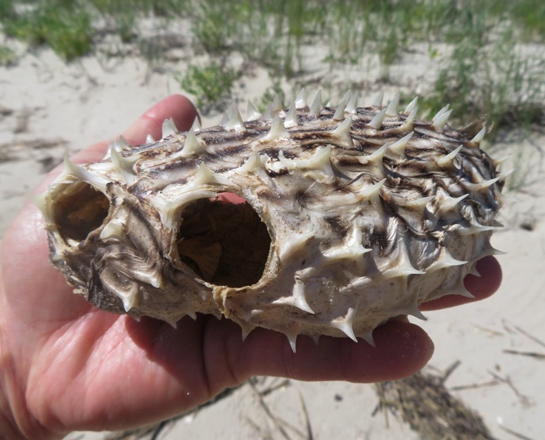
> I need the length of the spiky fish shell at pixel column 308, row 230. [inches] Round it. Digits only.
6
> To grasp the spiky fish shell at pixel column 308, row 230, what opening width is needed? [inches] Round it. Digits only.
3
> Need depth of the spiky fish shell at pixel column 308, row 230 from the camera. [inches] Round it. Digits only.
7
